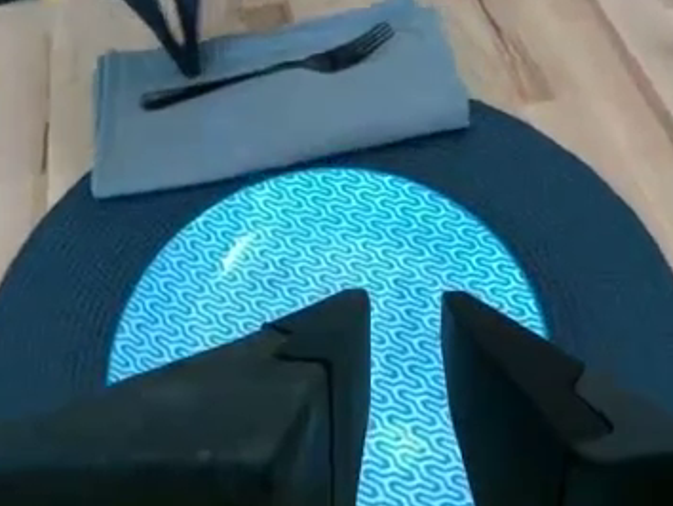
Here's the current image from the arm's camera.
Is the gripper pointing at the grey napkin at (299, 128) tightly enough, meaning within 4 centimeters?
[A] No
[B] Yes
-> A
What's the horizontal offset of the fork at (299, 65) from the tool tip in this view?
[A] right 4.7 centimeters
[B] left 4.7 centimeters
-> B
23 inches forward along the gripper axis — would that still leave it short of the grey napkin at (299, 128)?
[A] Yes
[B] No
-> B
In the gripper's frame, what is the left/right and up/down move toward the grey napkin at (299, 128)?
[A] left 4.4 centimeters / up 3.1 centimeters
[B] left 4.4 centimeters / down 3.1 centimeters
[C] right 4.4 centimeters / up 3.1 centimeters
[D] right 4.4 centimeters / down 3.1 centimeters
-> B
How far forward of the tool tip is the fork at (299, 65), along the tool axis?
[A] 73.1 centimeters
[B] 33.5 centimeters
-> B
